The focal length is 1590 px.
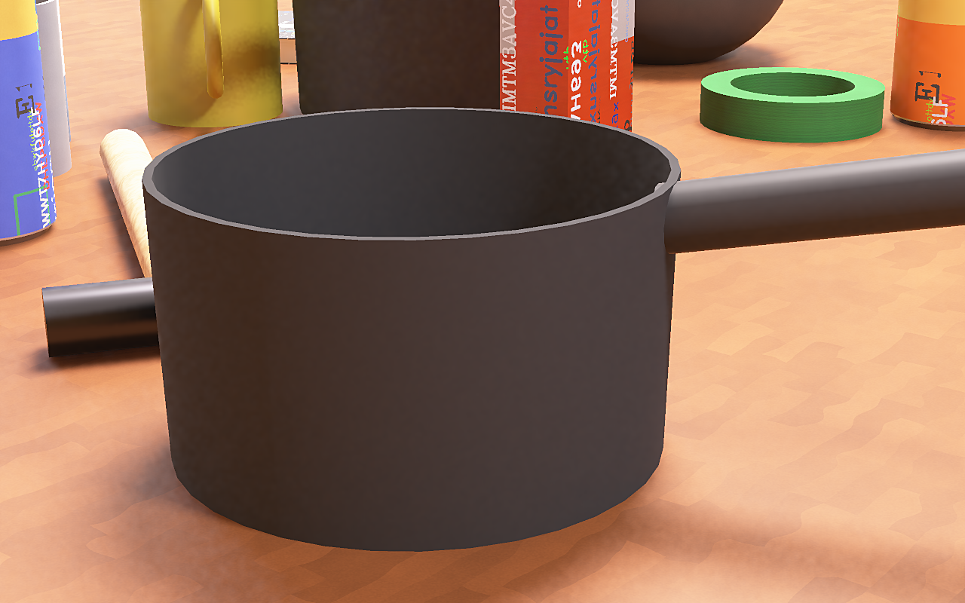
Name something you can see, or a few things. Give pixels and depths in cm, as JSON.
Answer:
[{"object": "pot", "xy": [451, 330], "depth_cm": 43.7}]

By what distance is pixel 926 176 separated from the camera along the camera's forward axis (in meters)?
0.451

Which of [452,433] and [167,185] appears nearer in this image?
[452,433]

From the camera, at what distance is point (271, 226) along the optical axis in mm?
576

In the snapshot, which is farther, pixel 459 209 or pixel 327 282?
pixel 459 209

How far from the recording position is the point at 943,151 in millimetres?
458

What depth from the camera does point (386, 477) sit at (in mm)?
452

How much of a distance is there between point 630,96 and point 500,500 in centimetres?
48.9

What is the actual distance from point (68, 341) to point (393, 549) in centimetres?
20.0

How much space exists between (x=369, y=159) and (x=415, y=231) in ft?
0.108

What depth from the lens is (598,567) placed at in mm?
450

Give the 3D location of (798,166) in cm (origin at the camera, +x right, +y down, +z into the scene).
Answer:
(17.6, -7.5, 88.5)

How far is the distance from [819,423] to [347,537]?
7.04 inches

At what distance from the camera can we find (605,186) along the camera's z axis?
55.9 cm

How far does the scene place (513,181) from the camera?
585 millimetres

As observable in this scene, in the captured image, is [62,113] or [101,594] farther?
[62,113]

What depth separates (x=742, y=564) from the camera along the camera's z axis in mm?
452

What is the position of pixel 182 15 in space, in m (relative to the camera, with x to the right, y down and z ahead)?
(-0.182, -0.174, 0.965)
